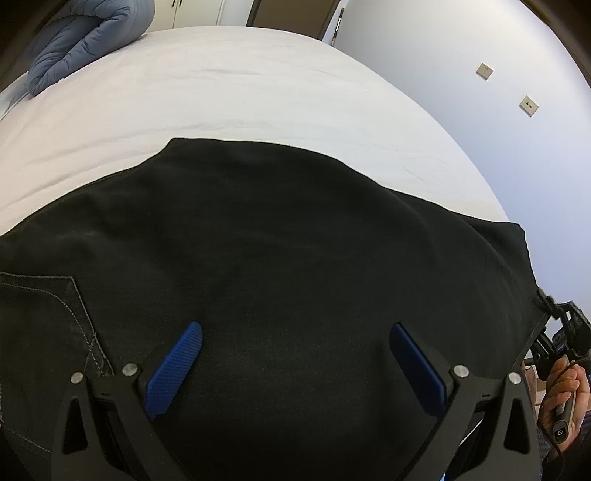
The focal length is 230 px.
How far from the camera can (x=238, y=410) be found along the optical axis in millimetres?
88

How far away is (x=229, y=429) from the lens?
82 mm

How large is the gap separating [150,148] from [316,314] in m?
0.189

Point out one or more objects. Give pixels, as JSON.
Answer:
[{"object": "white wall", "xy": [480, 111]}, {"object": "white bed", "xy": [222, 93]}, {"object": "rolled blue-grey duvet", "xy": [85, 41]}]

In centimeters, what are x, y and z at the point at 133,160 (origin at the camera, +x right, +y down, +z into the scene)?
(-13.5, -7.8, 14.9)

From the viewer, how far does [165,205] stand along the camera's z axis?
126 mm

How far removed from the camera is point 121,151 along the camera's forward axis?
0.151 metres

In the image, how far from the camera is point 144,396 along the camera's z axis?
52 mm

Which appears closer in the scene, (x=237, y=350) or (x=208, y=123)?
(x=237, y=350)

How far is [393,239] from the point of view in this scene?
0.162 m

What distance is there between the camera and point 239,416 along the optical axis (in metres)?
0.086

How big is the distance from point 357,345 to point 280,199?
103 millimetres

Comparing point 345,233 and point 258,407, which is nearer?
point 258,407

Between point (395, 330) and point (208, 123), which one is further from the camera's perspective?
point (208, 123)

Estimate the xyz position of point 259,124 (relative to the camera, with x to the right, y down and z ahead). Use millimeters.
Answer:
(-35, -131, 209)

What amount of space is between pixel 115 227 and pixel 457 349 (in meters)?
0.260

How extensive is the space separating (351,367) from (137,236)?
0.144 metres

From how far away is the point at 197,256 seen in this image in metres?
0.119
